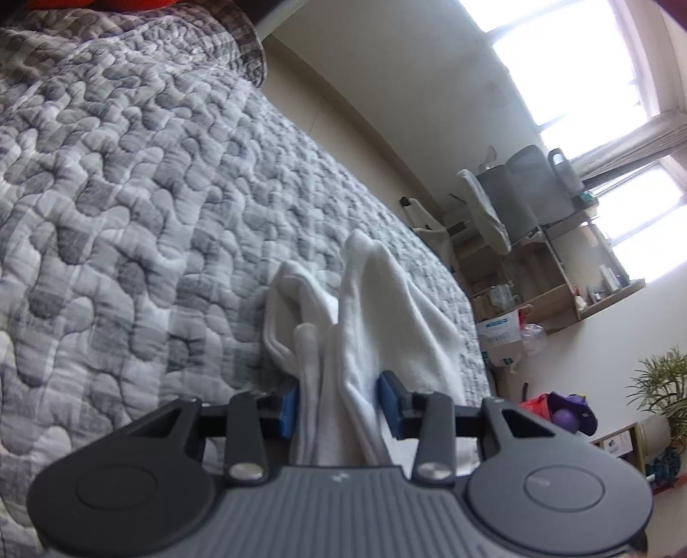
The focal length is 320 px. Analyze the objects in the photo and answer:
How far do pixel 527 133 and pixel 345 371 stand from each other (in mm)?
2511

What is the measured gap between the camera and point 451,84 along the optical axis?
1623mm

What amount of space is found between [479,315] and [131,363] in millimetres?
2125

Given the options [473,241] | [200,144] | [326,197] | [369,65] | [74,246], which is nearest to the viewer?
[74,246]

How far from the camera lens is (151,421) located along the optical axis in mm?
76

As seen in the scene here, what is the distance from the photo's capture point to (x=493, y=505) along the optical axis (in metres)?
0.047

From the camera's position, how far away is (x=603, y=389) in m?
1.365

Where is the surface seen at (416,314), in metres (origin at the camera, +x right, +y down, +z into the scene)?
(0.042, 0.007, 0.173)

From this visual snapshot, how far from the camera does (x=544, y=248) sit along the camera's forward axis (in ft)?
6.897

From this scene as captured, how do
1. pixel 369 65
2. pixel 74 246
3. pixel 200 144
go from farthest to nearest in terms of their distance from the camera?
pixel 369 65 → pixel 200 144 → pixel 74 246

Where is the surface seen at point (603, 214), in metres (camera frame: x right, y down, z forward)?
(2.209, -0.735, 1.930)

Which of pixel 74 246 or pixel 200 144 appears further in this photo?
pixel 200 144

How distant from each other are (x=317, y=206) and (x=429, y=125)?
6.701 ft

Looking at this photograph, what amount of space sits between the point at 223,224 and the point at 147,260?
0.060 m

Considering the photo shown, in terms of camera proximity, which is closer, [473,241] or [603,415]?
[603,415]

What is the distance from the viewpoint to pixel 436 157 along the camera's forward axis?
2.049 meters

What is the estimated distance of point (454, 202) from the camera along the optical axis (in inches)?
90.24

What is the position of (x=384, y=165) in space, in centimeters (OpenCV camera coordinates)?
(29.6, -91.1, 198.4)

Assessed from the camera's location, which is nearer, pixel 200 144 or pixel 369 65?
pixel 200 144

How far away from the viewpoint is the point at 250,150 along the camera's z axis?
0.723 ft

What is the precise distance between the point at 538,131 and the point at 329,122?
154.3 cm

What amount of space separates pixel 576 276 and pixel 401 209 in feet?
4.690

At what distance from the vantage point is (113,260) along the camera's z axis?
0.369 feet
